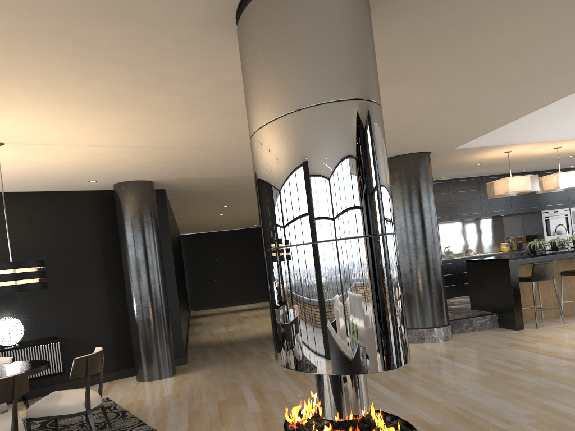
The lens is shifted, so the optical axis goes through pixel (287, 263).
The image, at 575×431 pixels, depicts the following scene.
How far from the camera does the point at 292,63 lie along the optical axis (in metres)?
2.20

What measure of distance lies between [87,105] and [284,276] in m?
2.33

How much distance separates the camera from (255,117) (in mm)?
2457

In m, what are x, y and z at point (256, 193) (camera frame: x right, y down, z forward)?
(-0.16, -0.37, 2.60)

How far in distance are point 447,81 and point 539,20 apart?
102cm

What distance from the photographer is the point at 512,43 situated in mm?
3443

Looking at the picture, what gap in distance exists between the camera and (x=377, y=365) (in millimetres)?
2141

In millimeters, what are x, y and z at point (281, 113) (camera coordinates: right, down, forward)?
(-27, -682, 2262)

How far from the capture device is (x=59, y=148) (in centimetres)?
476

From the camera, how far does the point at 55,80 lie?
3170mm

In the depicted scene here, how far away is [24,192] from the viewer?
21.7ft

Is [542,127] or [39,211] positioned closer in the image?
[39,211]

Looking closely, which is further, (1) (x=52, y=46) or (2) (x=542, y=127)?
(2) (x=542, y=127)

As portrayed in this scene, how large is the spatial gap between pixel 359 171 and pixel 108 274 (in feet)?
19.0

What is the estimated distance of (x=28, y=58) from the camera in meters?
2.83

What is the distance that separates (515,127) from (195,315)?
11.3m

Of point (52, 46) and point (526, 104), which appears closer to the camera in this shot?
point (52, 46)

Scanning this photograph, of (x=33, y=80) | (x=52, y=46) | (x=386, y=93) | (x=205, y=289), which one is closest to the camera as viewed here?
(x=52, y=46)

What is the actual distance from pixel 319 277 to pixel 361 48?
1020mm

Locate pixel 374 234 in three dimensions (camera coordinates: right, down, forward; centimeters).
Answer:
(38, -12, 215)

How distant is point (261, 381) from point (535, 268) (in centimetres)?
436

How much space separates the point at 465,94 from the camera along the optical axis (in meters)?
4.52

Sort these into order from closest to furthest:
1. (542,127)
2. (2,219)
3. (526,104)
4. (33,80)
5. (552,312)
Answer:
(33,80), (526,104), (2,219), (542,127), (552,312)
